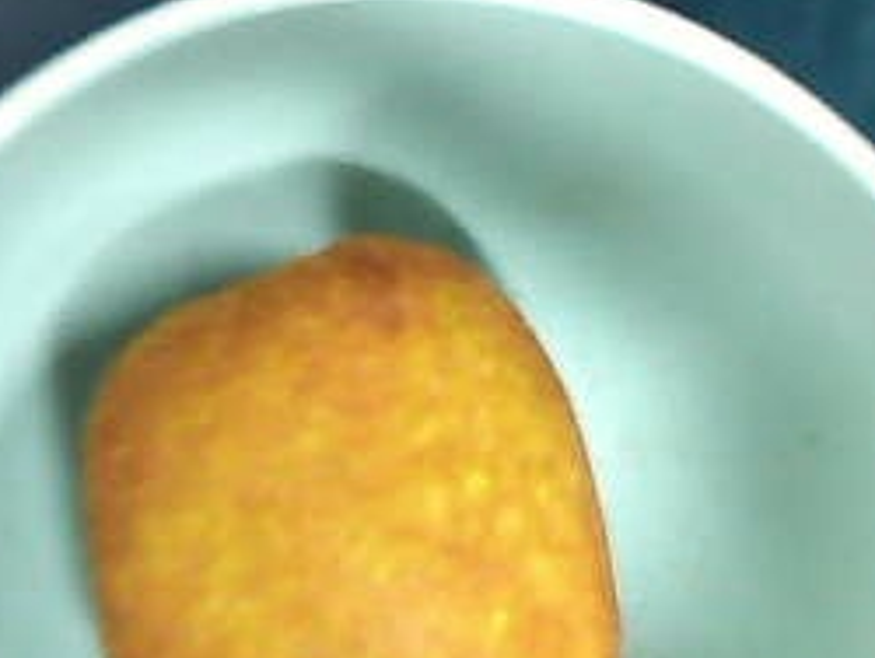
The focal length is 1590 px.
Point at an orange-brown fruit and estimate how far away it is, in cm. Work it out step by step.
Pixel: (348, 551)
Opposite edges: (104, 618), (605, 535)
Size in the image = sqrt((605 - 104)**2 + (618 - 535)**2) = 508 px
Actual size ~ 5.4 cm
Distance = focal length * actual size / size in the image = 1590 * 5.4 / 508 = 16.9 cm
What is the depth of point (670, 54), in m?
0.155
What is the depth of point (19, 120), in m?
0.151
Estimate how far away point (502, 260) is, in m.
0.195
